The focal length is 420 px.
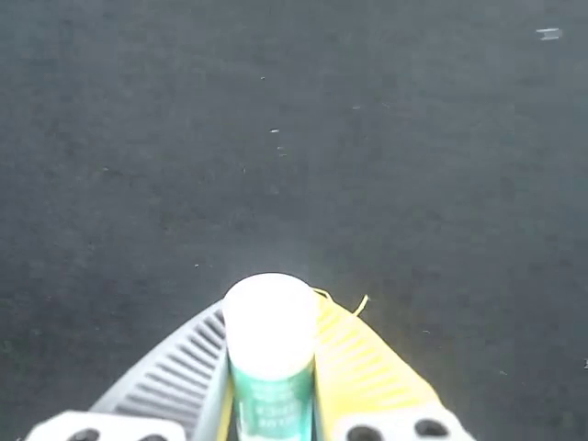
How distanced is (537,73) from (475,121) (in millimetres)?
37

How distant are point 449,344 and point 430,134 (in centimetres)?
11.8

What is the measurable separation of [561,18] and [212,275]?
8.08 inches

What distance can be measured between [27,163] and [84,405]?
12.3 cm

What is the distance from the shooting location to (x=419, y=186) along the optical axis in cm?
20.8

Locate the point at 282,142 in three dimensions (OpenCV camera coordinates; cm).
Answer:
(-0.1, -3.4, 19.4)

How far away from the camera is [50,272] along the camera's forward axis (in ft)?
0.643

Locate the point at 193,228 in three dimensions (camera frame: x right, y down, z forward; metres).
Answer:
(-0.043, 0.006, 0.199)

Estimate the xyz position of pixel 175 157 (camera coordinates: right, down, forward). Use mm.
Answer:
(-49, -27, 189)

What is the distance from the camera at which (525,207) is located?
0.718 feet

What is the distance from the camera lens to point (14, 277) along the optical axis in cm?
19.5

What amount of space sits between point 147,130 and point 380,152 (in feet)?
0.355

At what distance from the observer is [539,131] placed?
0.208 meters

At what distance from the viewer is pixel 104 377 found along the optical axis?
8.36 inches

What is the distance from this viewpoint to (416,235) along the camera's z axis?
21.5 centimetres

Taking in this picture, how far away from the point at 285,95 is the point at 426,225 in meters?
0.097

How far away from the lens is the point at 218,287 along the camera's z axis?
8.19 inches

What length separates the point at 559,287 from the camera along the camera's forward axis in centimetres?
23.4
